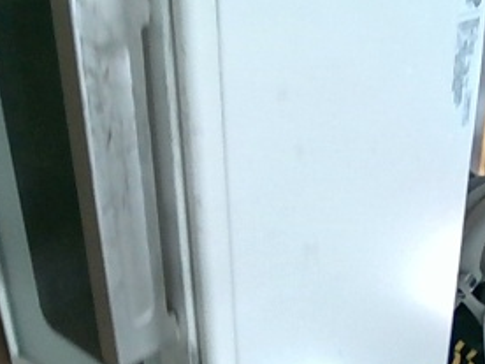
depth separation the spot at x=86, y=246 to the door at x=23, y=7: 1.7 inches
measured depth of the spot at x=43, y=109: 11.5 inches
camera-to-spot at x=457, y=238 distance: 15.3 inches
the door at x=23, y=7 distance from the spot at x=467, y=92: 8.5 inches
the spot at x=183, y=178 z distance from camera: 9.1 inches
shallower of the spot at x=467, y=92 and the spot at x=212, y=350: The spot at x=212, y=350
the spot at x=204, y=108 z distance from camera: 8.7 inches
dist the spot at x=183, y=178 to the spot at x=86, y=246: 1.6 inches
